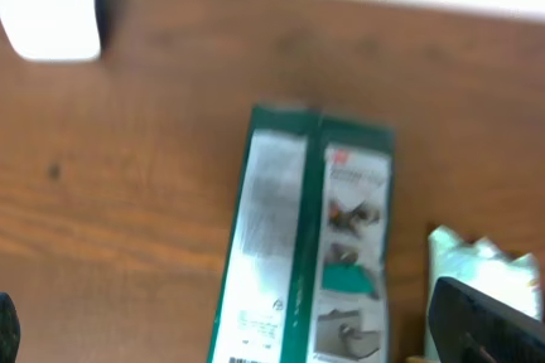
How far is the green packet at (299, 237) beyond where the jaws currently end, along the gripper axis? -> 21.4 cm.
Compute the lateral displacement of the green packet at (299, 237) from the center of the fingertips. -> Right by 7.0 cm.
